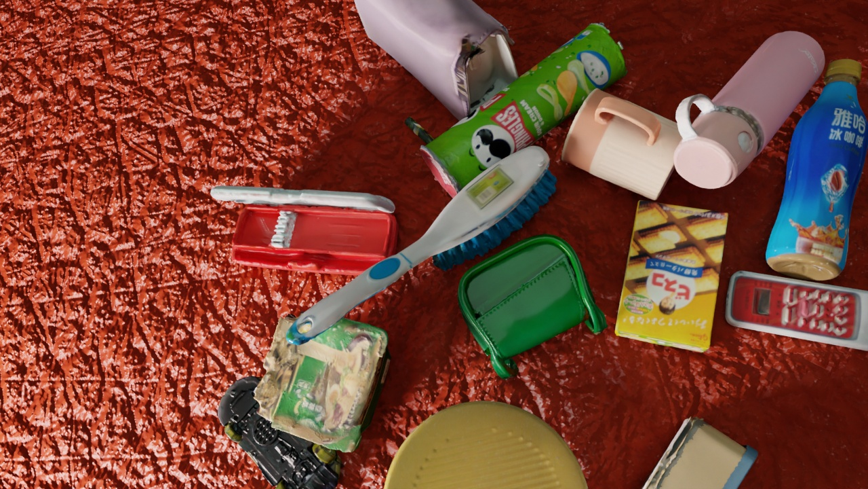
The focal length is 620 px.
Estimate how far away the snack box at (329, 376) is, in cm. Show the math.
Edge pixels: (347, 318), (306, 440)
Actual size across the view ≈ 13.1 cm
Size in the image = √((347 − 306)² + (440 − 318)²) = 129 px
Distance from the camera = focal length × actual size / size in the image = 620 × 13.1 / 129 = 63.0 cm
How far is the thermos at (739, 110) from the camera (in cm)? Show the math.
Edge pixels: (806, 34), (678, 174)
Actual size across the view ≈ 18.1 cm
Size in the image = √((806 − 678)² + (174 − 34)²) = 190 px
Distance from the camera = focal length × actual size / size in the image = 620 × 18.1 / 190 = 59.1 cm
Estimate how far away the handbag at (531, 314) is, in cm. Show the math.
Edge pixels: (471, 331), (585, 274)
Actual size across the view ≈ 13.0 cm
Size in the image = √((585 − 471)² + (331 − 274)²) = 127 px
Distance from the camera = focal length × actual size / size in the image = 620 × 13.0 / 127 = 63.5 cm
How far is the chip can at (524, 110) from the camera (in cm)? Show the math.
Edge pixels: (433, 175), (618, 43)
Actual size across the view ≈ 24.7 cm
Size in the image = √((618 − 433)² + (175 − 43)²) = 227 px
Distance from the camera = focal length × actual size / size in the image = 620 × 24.7 / 227 = 67.5 cm
